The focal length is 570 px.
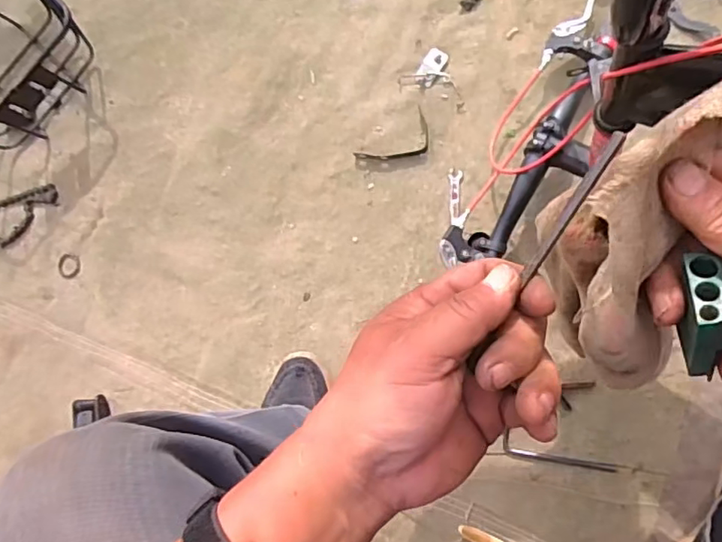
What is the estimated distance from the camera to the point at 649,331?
29.1 centimetres

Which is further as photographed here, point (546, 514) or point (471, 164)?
point (471, 164)

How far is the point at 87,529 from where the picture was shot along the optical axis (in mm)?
303

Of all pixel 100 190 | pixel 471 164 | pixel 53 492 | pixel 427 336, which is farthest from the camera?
pixel 100 190

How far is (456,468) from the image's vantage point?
0.886 feet

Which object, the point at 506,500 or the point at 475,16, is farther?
the point at 475,16

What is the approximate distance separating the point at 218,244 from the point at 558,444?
0.535m

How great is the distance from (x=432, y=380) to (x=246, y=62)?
74.2cm

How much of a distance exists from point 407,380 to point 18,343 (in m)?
0.865

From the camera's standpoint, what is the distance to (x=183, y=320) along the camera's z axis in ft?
2.714

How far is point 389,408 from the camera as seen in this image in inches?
9.43

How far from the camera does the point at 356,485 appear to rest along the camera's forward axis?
0.251 m

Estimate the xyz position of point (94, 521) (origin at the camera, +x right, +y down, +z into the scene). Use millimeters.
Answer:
(-139, 132, 305)

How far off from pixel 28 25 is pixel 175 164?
335mm

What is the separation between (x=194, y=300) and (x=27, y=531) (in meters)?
0.532

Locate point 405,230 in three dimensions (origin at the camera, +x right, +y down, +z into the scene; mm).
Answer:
(63, -55, 785)

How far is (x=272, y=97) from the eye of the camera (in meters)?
0.850

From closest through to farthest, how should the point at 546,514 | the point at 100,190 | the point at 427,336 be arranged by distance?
the point at 427,336 < the point at 546,514 < the point at 100,190

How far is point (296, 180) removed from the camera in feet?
2.721

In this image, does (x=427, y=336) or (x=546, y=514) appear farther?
(x=546, y=514)

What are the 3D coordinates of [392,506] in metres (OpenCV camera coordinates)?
(0.015, 0.109, 0.260)

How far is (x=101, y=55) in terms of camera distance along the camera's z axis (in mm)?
904

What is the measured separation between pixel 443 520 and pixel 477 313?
554mm
